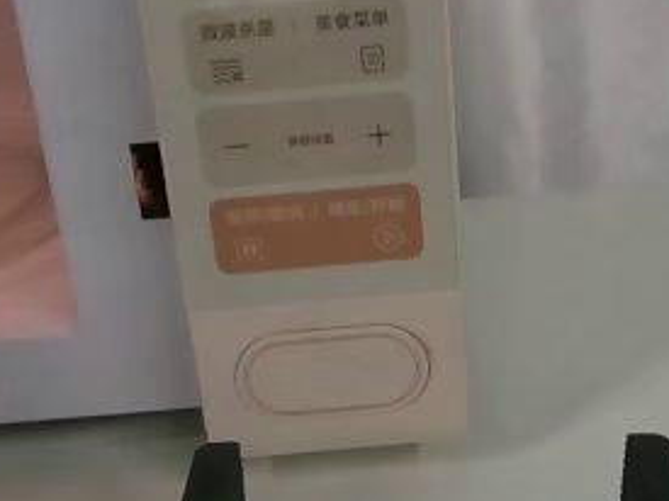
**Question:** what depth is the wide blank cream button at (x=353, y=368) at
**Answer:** About 283 mm.

